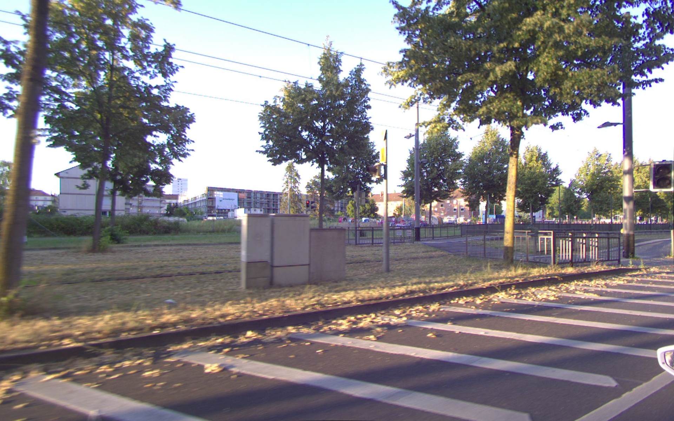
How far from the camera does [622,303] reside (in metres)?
5.85

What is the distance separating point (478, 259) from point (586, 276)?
2.82m

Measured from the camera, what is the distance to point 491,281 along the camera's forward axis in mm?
6844

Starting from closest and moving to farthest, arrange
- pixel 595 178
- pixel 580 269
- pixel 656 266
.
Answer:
1. pixel 580 269
2. pixel 656 266
3. pixel 595 178

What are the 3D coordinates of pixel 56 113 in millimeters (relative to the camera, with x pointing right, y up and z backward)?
(-11211, 3794, -13679)

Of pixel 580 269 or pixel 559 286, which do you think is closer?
pixel 559 286

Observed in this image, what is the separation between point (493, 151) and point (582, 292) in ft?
127

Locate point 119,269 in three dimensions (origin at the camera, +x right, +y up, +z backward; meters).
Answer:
(-5.41, -1.33, -8.49)

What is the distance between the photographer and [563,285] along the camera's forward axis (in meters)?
7.24

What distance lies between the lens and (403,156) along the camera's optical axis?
38457mm

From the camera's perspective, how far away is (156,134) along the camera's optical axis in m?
14.8

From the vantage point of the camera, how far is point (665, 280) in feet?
26.3

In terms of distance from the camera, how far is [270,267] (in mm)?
6618

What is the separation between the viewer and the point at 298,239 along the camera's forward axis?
6.90 m

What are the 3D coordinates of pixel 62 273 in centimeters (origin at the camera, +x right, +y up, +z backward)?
(-624, -132, -779)

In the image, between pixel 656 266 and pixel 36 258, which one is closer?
pixel 656 266

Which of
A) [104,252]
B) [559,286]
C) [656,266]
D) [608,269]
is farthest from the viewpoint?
[104,252]

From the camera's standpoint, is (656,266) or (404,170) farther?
(404,170)

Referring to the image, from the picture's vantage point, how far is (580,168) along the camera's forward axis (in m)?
34.0

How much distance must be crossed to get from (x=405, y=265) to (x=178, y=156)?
11.8m

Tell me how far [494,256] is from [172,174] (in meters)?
22.8

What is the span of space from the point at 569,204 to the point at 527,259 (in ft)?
174

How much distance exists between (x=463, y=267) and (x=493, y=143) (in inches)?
1514
